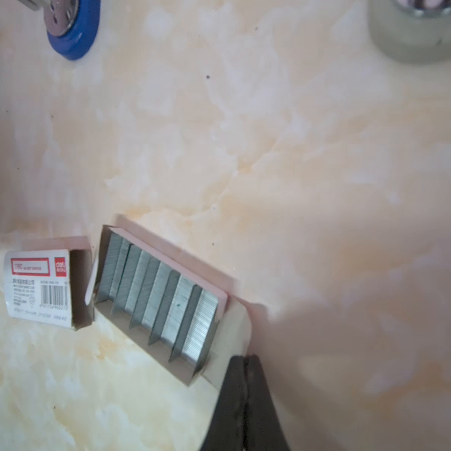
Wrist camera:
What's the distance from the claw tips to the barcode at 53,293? 0.115 m
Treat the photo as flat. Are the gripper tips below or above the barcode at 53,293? below
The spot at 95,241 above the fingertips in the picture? yes
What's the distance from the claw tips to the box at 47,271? 0.121 m
